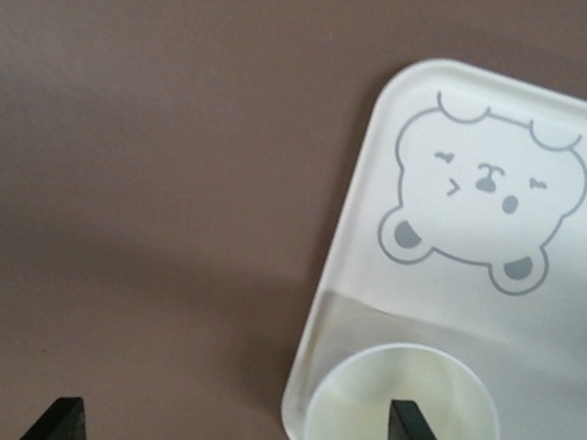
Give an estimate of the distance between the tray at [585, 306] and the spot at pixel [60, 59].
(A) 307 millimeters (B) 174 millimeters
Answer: (A) 307 millimeters
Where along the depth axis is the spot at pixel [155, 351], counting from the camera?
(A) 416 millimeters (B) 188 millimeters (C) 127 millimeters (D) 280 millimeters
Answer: (D) 280 millimeters
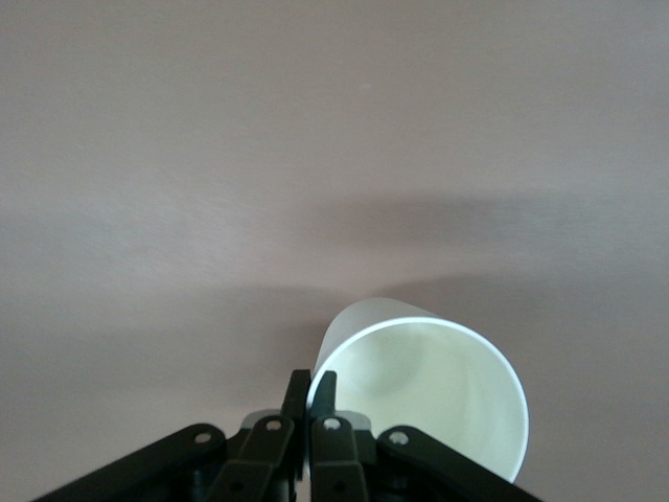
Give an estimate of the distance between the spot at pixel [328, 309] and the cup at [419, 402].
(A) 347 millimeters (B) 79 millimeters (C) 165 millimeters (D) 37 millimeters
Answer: (B) 79 millimeters
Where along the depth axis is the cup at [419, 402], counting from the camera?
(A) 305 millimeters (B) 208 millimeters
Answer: (B) 208 millimeters
